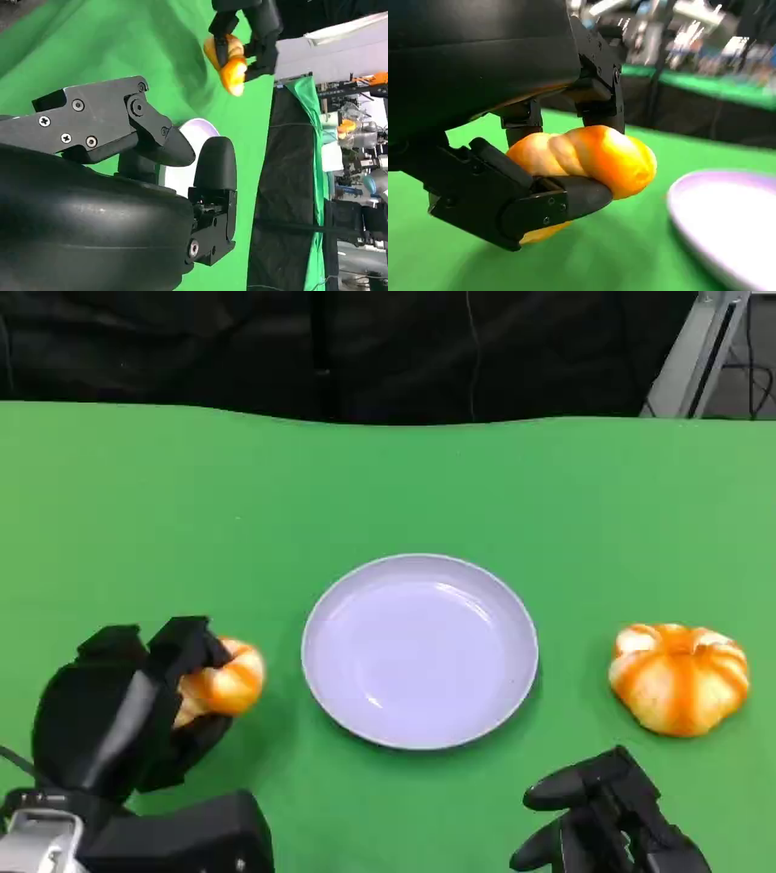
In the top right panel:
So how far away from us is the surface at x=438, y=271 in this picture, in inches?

~5.9 inches.

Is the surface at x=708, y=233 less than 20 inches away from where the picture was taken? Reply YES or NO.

YES.

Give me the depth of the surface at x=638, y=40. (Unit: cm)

~152.2 centimeters.

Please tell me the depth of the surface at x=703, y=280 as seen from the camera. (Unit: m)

~0.159 meters.

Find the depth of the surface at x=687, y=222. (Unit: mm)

~211 millimeters.

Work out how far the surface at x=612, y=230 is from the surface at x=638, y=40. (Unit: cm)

~155.5 centimeters.

